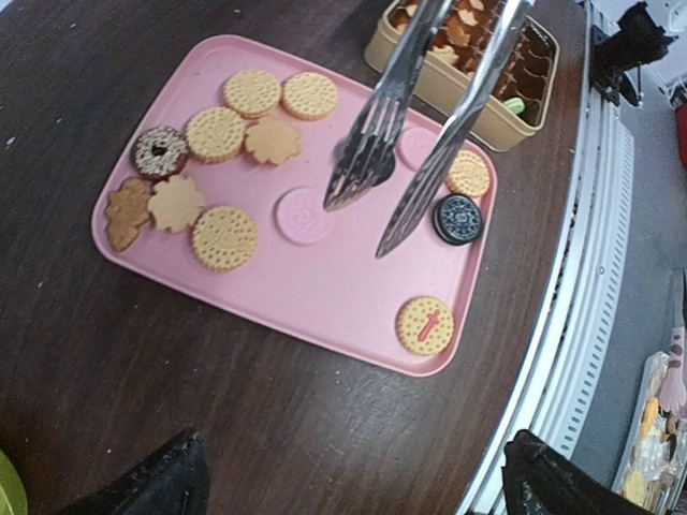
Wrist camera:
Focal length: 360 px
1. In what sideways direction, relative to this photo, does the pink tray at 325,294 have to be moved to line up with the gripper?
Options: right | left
right
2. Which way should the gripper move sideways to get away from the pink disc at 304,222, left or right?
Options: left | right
right
